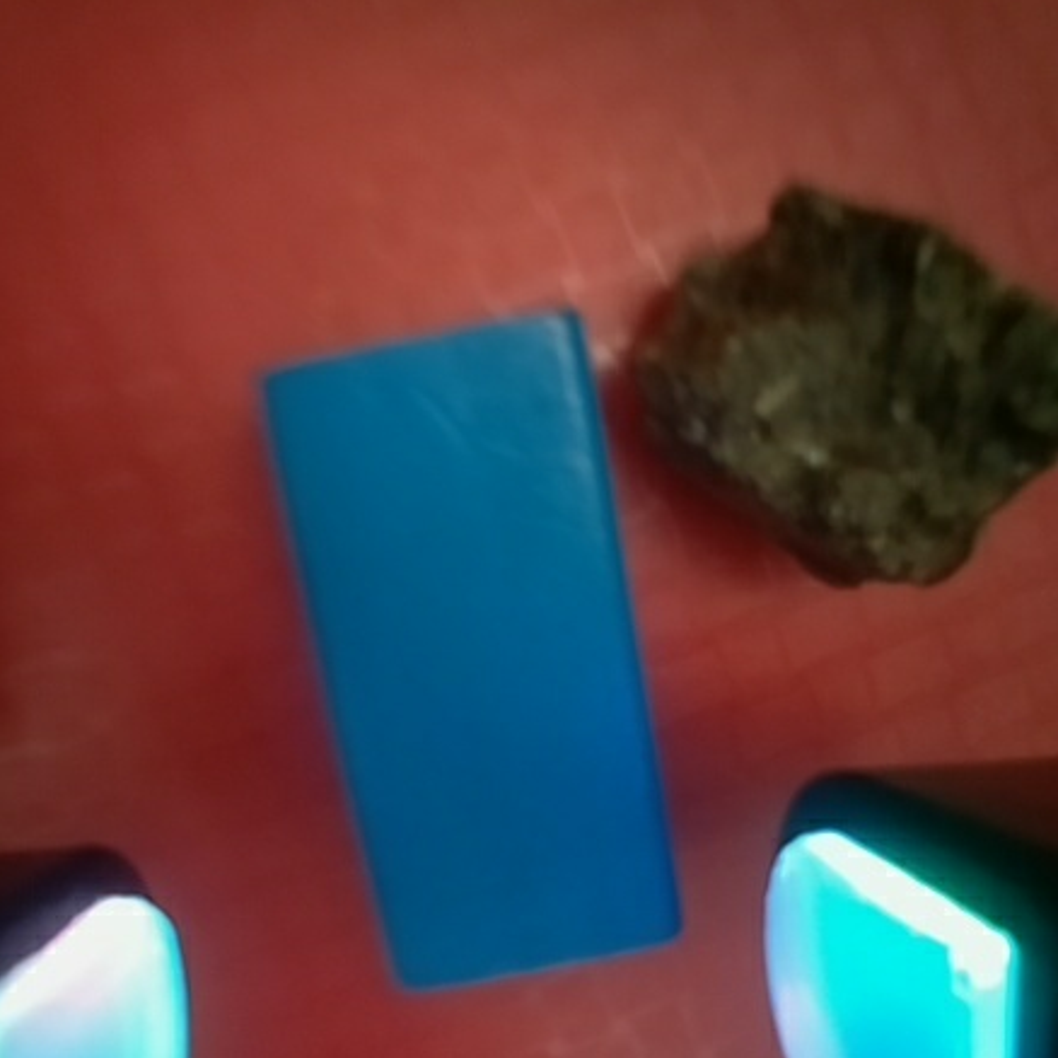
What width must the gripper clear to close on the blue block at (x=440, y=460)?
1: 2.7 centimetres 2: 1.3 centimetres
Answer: 1
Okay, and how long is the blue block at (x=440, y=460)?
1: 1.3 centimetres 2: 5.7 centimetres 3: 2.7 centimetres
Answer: 2
